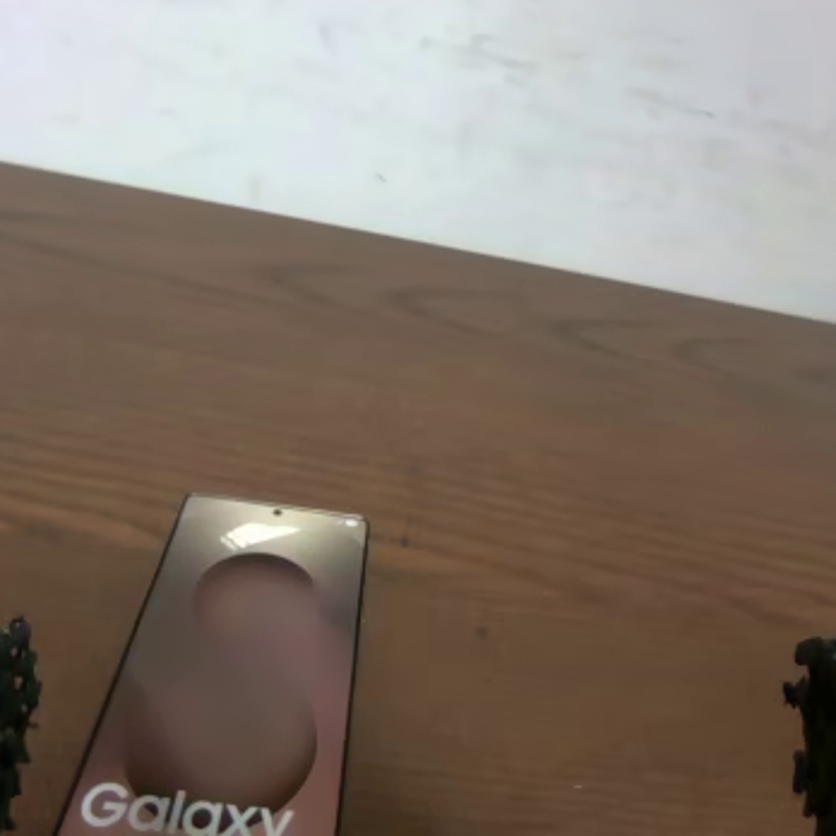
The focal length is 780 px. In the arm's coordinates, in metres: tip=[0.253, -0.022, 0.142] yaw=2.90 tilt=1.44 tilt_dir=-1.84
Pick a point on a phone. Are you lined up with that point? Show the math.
Phone: at (219, 669)
Spot straight below the gripper: below the picture
Gap right in the picture ≈ -0.038 m
Gap up in the picture ≈ 0.109 m
Picture right, in the arm's axes = (cos(yaw), sin(yaw)) = (cos(2.90), sin(2.90)) = (-0.971, 0.239)
Picture up, in the arm's axes = (-sin(yaw), cos(yaw)) = (-0.239, -0.971)
Move = gap right × picture right + gap up × picture up = -0.038 × (-0.971, 0.239) + 0.109 × (-0.239, -0.971) = (0.011, -0.115) m
New position = tip + move = (0.253, -0.022) + (0.011, -0.115) = (0.264, -0.137) m
Length of the move = √(0.011² + (-0.115)²) = 0.116 m
Lined up (within 0.02 m)? 0.116 ≥ 0.02, so no
